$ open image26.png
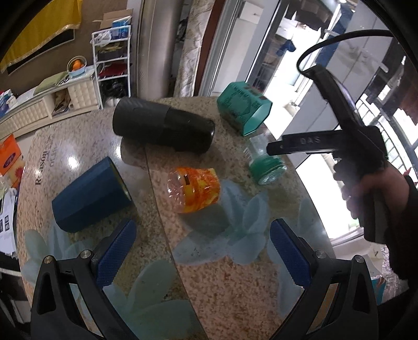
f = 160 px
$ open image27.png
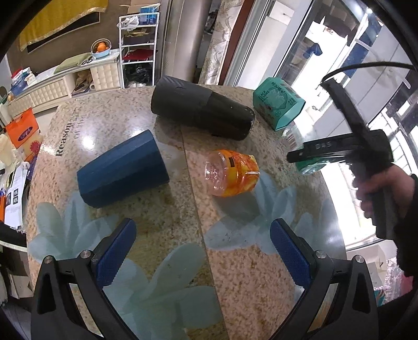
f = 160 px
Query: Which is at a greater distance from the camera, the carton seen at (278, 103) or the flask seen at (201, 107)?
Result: the carton
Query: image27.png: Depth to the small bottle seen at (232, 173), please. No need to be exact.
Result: approx. 0.19 m
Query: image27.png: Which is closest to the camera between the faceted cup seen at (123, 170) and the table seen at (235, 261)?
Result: the faceted cup
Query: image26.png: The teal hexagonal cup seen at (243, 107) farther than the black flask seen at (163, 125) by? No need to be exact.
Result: approx. 0.06 m
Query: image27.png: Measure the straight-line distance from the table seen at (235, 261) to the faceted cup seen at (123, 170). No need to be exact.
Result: approx. 0.19 m
